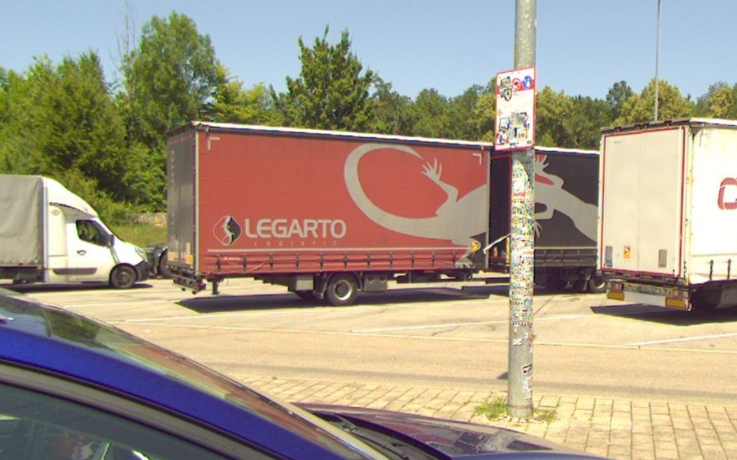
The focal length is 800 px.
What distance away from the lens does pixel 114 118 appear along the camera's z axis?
1640 inches

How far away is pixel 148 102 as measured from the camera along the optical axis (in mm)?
41190

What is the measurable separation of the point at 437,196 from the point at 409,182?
3.02ft

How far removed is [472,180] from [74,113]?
2432 cm

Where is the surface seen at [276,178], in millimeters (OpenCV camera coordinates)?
(-2066, -1117, 18391)

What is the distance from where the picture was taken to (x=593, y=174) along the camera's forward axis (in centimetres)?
1773

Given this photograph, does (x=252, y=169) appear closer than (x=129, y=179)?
Yes

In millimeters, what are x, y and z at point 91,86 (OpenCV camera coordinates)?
(-14767, -7368, 44162)

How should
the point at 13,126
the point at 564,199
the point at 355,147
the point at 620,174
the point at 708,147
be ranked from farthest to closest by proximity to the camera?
1. the point at 13,126
2. the point at 564,199
3. the point at 355,147
4. the point at 620,174
5. the point at 708,147

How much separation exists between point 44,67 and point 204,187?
33296 millimetres

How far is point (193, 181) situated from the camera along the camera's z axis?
1760cm

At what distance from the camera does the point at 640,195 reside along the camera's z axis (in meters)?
16.4

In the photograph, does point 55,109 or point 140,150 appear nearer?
point 55,109

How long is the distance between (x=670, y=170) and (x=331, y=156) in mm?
7677

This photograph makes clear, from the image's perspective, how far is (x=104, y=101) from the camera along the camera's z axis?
38.0 metres

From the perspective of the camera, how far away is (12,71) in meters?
46.2

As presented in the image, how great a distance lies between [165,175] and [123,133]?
92.0 ft

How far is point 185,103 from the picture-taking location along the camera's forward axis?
41.3m

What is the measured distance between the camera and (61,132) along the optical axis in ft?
123

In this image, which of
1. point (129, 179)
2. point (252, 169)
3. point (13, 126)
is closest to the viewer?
point (252, 169)

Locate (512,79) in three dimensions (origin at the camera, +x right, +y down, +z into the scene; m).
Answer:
(1.18, -1.17, 6.46)

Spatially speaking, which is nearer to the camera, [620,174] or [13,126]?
[620,174]

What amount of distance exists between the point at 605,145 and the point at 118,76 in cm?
3859
